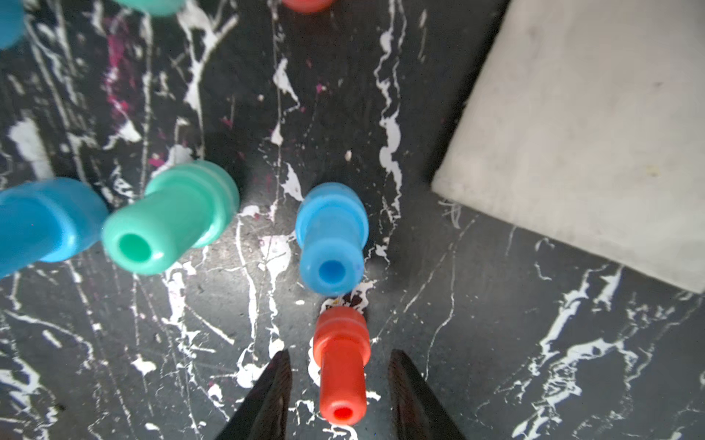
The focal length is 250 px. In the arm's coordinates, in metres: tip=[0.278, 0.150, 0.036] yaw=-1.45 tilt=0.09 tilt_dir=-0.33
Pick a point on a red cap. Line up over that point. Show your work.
Red cap: pixel (341, 338)
Going straight down, the gripper lands at: (343, 363)
Error right in the image ~ -0.001 m
Error up in the image ~ 0.001 m
Image right, in the arm's axes = (cos(yaw), sin(yaw)) = (cos(-1.45), sin(-1.45)) = (0.121, -0.993)
Image up, in the arm's axes = (-sin(yaw), cos(yaw)) = (0.993, 0.121)
Move = error right * image right + error up * image up = -0.001 * (0.121, -0.993) + 0.001 * (0.993, 0.121) = (0.001, 0.001) m
New position = tip + move = (0.278, 0.150) + (0.001, 0.001) = (0.279, 0.151) m
Length of the move = sqrt(0.001**2 + 0.001**2) = 0.001 m
Already lined up (within 0.02 m)? 0.001 < 0.02, so yes
